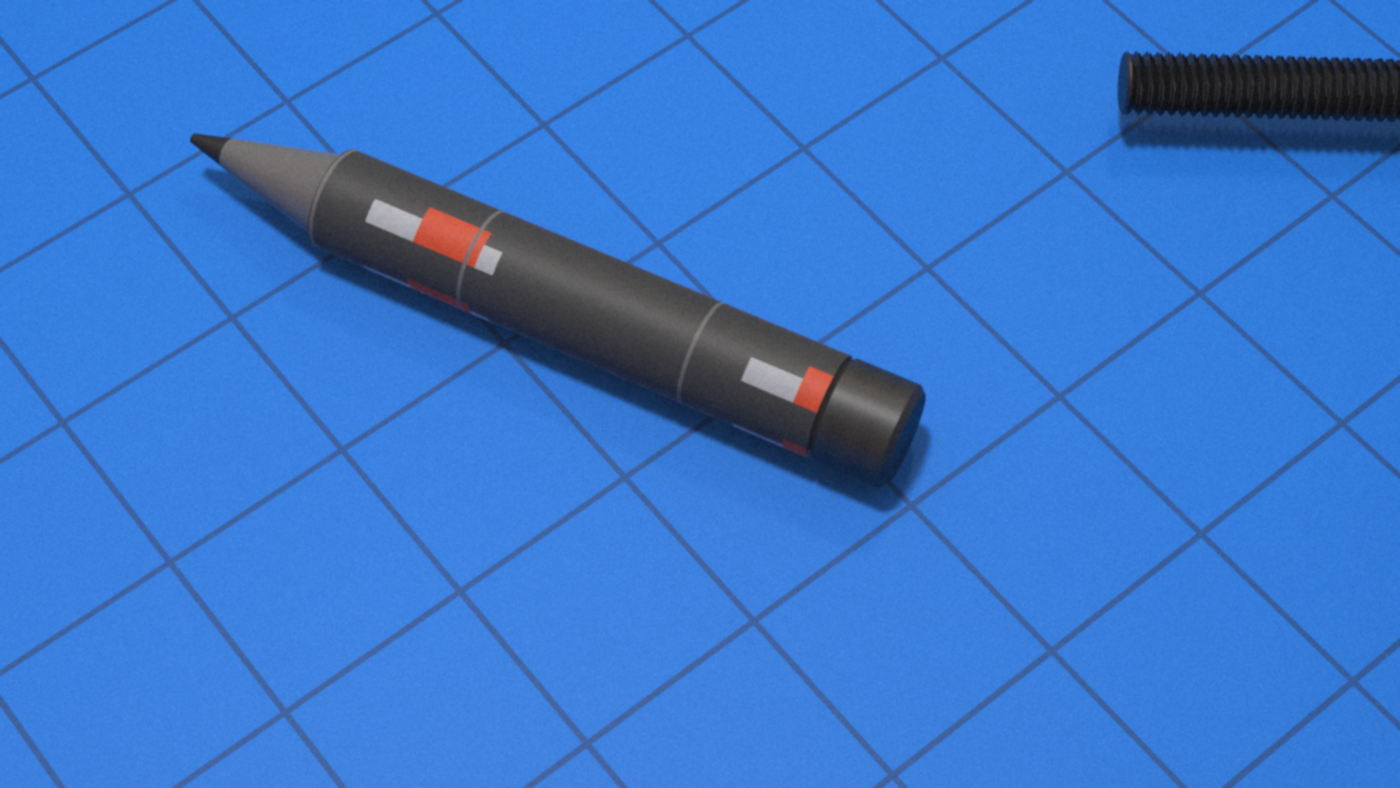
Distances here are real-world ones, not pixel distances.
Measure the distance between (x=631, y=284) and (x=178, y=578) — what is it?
75 millimetres

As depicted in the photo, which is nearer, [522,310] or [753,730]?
[753,730]

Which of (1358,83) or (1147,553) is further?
(1358,83)

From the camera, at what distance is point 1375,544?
1.062 feet

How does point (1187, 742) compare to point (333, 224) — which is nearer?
point (1187, 742)

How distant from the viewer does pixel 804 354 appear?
0.32 meters

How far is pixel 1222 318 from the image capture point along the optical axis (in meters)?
0.34

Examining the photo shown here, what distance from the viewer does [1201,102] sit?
0.35 meters

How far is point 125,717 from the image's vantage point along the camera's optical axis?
0.31m

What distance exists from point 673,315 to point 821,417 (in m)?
0.03

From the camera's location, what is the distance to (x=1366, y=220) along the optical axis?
353 millimetres

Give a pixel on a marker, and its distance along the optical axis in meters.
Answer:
(589, 305), 0.326 meters

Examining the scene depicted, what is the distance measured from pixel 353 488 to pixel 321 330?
2.7 centimetres

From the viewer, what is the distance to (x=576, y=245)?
0.33 metres

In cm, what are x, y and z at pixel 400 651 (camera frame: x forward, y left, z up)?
(31.4, 4.1, -3.5)

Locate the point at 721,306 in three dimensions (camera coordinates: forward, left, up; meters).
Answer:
(0.327, -0.003, 0.012)

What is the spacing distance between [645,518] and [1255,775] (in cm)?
9.0

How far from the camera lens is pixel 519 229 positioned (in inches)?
13.08
